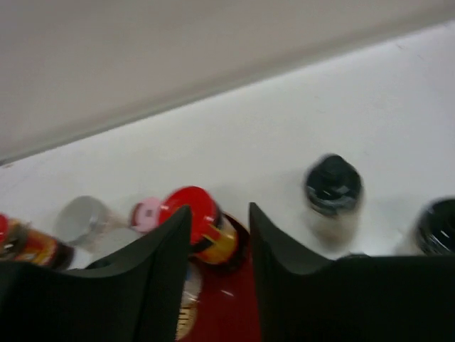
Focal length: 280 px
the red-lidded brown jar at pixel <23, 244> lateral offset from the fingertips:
left: 30 cm
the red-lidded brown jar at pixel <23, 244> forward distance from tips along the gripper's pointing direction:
10 cm
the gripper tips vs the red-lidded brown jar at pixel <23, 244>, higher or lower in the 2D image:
higher
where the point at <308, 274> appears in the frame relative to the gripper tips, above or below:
below
